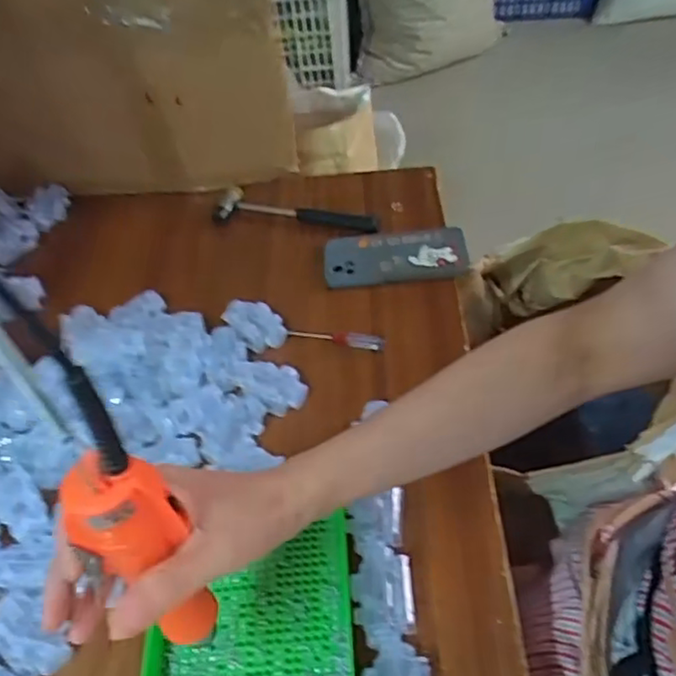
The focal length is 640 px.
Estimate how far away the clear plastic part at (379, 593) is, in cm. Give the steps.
Edges: (382, 543), (392, 630)
Actual size parallel to the image plane ~ 6.5 cm
Apparent size = sqrt((392 - 382)**2 + (630 - 543)**2) = 88 px
Depth = focal length * actual size / apparent size = 640 * 6.5 / 88 = 47.3 cm
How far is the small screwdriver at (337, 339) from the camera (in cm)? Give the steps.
Edges: (287, 330), (383, 344)
Actual size parallel to the image plane ~ 10.1 cm
Apparent size = sqrt((383 - 287)**2 + (344 - 330)**2) = 97 px
Depth = focal length * actual size / apparent size = 640 * 10.1 / 97 = 66.6 cm
